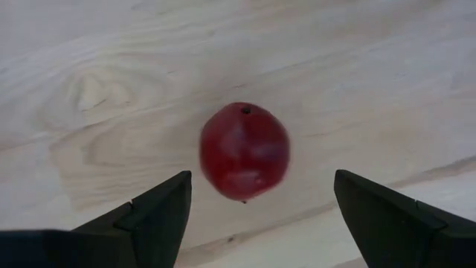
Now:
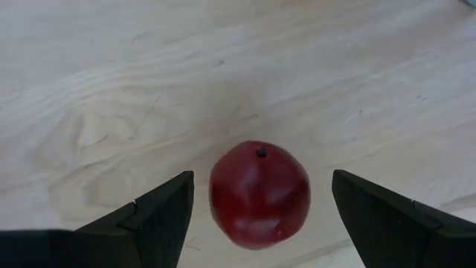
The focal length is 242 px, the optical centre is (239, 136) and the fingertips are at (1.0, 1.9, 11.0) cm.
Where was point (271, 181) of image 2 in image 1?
[255, 135]
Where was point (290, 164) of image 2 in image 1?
[272, 122]
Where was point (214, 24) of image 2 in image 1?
out of view
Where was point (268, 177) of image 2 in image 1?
[251, 132]
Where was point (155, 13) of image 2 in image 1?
out of view
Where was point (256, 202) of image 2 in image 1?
[240, 154]
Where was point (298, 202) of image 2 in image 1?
[279, 157]
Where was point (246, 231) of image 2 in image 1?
[231, 181]
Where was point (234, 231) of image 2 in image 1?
[220, 181]
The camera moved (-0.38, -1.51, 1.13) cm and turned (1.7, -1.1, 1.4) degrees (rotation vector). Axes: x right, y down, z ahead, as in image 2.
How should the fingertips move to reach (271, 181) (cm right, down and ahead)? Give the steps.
Match in image 1: (255, 135)
Lens distortion: small
With the camera's turn undone = (255, 135) rotated by (-1.7, 1.1, -1.4) degrees = (260, 142)
Disparity in y = 142 - 181 = -39 px
Pixels from centre = 142 - 136 = 6 px
Depth = (focal length × move down - pixels from centre × move ahead) / disparity = (242 × (-1.51) - 6 × 1.13) / (-39) = (-365.42 - 6.78) / (-39) = -372.2 / (-39) = 9.5 cm
Right of the camera = (x - centre x) × depth / focal length = (271 - 239) × 9.5 / 242 = 1.3 cm
Down from the camera = (y - centre y) × depth / focal length = (181 - 136) × 9.5 / 242 = 1.8 cm
From the fingertips = (right, down, depth) - fingertips = (1.3, 1.8, 9.5) - (1.0, 1.9, 11.0) = (0.3, -0.1, -1.5) cm
Would closing now pinch that exact spot? yes
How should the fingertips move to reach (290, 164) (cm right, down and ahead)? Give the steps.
Match in image 1: (272, 122)
Lens distortion: small
With the camera's turn undone = (272, 122) rotated by (-1.7, 1.1, -1.4) degrees = (276, 128)
Disparity in y = 128 - 164 = -36 px
Pixels from centre = 128 - 136 = -8 px
Depth = (focal length × move down - pixels from centre × move ahead) / disparity = (242 × (-1.51) - (-8) × 1.13) / (-36) = (-365.42 - (-9.04)) / (-36) = -356.38 / (-36) = 9.9 cm
Right of the camera = (x - centre x) × depth / focal length = (290 - 239) × 9.9 / 242 = 2.1 cm
Down from the camera = (y - centre y) × depth / focal length = (164 - 136) × 9.9 / 242 = 1.1 cm
From the fingertips = (right, down, depth) - fingertips = (2.1, 1.1, 9.9) - (1.0, 1.9, 11.0) = (1.1, -0.8, -1.1) cm
Would closing now pinch that exact spot? maybe
